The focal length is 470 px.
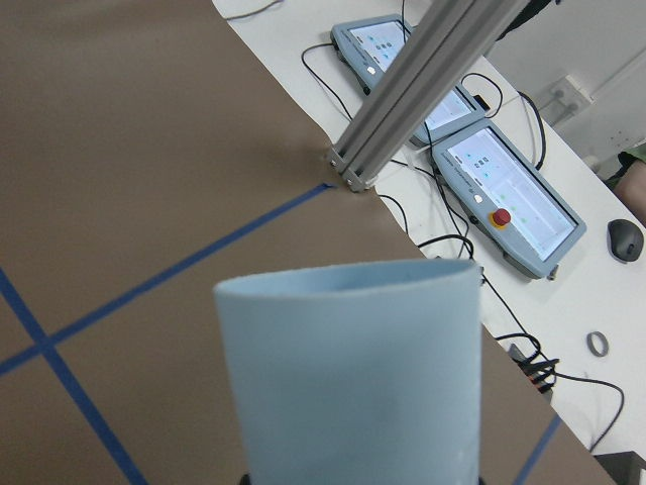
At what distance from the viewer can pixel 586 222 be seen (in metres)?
0.972

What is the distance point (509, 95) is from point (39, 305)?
1.041 m

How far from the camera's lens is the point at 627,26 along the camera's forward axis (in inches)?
74.37

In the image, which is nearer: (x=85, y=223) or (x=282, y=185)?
(x=85, y=223)

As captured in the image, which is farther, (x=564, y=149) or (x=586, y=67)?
(x=586, y=67)

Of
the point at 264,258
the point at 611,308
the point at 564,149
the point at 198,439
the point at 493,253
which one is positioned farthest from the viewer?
the point at 564,149

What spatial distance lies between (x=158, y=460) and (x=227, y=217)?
24.3 cm

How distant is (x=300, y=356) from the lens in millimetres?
109

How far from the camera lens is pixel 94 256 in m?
0.433

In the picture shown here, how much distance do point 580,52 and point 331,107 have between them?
1.751 metres

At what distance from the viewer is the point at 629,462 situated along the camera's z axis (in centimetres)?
63.2

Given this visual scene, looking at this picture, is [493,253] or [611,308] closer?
[493,253]

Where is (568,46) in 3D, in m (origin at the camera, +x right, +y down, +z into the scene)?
(1.081, -0.857, 2.057)

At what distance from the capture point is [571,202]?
0.986 metres

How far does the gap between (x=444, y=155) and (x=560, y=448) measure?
49.5 centimetres

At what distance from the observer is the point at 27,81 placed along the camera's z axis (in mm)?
490

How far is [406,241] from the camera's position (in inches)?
23.57

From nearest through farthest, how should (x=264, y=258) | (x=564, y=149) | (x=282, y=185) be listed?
(x=264, y=258) < (x=282, y=185) < (x=564, y=149)

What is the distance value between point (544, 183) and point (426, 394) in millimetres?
914

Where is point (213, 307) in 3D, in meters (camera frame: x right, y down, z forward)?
(-0.108, 0.065, 0.456)

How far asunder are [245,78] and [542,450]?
0.584 meters

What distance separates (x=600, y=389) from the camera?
0.761m

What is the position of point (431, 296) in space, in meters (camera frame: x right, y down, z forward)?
(0.025, 0.013, 0.110)
